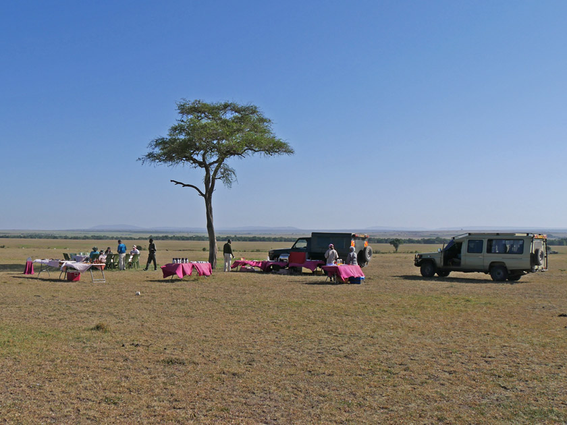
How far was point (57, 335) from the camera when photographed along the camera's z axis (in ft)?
28.6

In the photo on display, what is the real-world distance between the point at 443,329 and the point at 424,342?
1361 millimetres

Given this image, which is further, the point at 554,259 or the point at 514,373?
the point at 554,259

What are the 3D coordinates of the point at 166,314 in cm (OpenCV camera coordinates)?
(-256, 224, 1117)

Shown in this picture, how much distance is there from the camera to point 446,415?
207 inches

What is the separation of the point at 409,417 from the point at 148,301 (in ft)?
30.4

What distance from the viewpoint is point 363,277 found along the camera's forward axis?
62.2 ft

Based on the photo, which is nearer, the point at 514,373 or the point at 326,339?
the point at 514,373

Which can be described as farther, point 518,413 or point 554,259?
point 554,259

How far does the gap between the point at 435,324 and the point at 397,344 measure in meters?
2.26

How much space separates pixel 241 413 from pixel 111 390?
1.69 m

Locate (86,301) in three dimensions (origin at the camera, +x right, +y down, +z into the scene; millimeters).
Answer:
(-4938, 2237, 12766)

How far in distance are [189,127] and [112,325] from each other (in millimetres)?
19680

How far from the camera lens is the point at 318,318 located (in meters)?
11.0

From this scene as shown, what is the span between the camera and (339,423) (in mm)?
5055

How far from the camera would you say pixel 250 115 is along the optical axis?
30797mm

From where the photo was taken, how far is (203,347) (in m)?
8.12

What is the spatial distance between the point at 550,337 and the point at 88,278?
601 inches

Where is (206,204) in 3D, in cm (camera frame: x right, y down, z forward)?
(-448, -45, 2983)

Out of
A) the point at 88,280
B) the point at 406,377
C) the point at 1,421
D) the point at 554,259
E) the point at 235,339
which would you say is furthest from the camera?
the point at 554,259

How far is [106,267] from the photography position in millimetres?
23344

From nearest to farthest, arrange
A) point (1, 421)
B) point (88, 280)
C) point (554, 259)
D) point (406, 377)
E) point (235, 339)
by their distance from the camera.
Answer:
point (1, 421)
point (406, 377)
point (235, 339)
point (88, 280)
point (554, 259)

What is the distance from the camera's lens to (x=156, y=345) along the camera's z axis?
8.22m
